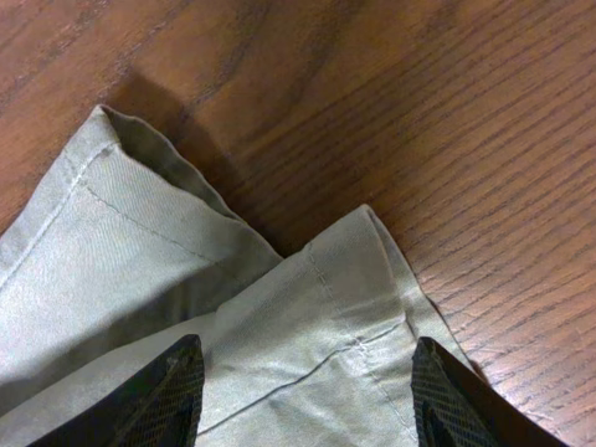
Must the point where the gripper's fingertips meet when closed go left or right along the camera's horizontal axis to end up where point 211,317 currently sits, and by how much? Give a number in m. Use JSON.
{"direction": "left", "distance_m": 0.030}

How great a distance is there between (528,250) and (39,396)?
6.75 inches

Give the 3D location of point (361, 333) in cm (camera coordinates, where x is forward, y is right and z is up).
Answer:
(12.0, 1.9, -3.3)

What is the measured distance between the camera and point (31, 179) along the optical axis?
14.0cm

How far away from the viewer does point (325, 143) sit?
4.80 inches

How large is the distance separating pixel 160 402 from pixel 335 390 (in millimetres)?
71

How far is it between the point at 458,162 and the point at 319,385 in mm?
81

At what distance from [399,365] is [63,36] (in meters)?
0.149

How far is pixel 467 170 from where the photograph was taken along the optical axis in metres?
0.117

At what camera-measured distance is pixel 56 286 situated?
0.139m

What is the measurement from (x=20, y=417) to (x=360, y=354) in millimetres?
123

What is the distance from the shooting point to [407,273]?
12.3 centimetres

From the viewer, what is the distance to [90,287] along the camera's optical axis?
0.448 feet

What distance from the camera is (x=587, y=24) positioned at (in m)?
0.106

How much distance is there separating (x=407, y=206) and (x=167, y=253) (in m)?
0.076

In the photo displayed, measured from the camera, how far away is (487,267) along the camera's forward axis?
0.120 metres

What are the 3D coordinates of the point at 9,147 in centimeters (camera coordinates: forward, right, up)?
(13.9, -9.8, 2.6)

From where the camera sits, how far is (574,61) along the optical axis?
0.353ft

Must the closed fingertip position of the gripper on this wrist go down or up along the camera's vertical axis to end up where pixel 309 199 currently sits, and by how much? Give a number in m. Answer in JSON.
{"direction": "up", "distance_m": 0.042}

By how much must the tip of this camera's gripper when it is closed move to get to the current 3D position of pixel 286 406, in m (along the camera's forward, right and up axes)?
(0.035, -0.006, -0.025)

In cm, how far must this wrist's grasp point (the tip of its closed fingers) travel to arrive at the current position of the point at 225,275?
4.6

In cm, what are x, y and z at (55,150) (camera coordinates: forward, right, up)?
(13.7, -8.1, 2.4)
